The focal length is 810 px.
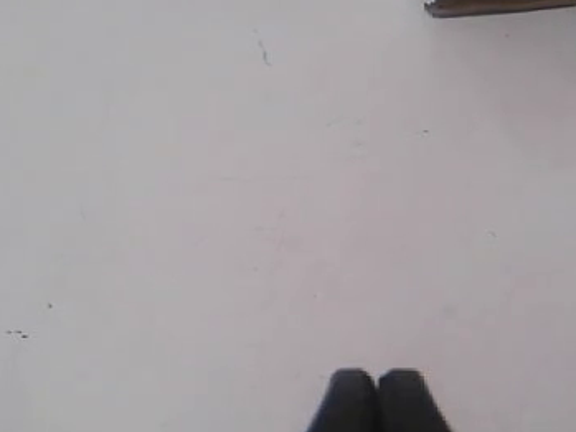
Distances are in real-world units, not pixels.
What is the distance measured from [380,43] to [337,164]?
0.506ft

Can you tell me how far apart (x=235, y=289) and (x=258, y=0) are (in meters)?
0.320

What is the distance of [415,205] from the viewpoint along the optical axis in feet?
1.365

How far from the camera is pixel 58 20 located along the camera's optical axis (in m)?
0.595

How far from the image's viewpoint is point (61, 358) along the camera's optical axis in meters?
0.341

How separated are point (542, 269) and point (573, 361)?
0.058 metres

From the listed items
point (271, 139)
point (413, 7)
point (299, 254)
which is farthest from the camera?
point (413, 7)

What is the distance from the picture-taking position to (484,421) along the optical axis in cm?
30.7

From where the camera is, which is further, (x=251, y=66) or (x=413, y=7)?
(x=413, y=7)

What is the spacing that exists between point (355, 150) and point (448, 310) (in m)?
0.133

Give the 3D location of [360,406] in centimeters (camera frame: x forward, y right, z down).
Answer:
(10.4, 0.9, 2.4)

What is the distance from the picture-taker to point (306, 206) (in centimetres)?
41.7

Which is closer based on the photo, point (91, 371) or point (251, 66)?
point (91, 371)

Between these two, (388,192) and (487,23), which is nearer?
(388,192)

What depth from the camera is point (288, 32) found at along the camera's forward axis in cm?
58.0

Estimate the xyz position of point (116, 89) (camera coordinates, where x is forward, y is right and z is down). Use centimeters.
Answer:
(51.7, -10.5, -7.8)

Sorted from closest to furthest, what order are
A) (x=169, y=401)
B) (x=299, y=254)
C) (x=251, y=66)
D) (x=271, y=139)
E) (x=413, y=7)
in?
1. (x=169, y=401)
2. (x=299, y=254)
3. (x=271, y=139)
4. (x=251, y=66)
5. (x=413, y=7)

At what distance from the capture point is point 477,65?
1.763ft

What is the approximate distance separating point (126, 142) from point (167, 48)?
117 millimetres

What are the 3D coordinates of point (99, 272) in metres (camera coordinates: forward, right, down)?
(0.381, -0.085, 0.026)

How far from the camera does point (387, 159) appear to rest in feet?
1.479

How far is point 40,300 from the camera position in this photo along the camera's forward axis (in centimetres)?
36.8

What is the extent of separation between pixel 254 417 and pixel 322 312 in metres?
0.062
